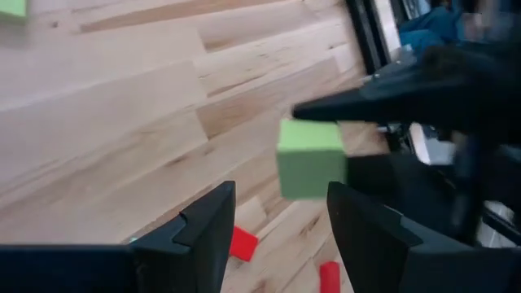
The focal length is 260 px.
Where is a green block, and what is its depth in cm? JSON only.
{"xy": [310, 146], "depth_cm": 12.2}
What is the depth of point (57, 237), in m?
0.207
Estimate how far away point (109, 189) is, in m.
0.232
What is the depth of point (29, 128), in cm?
20.0
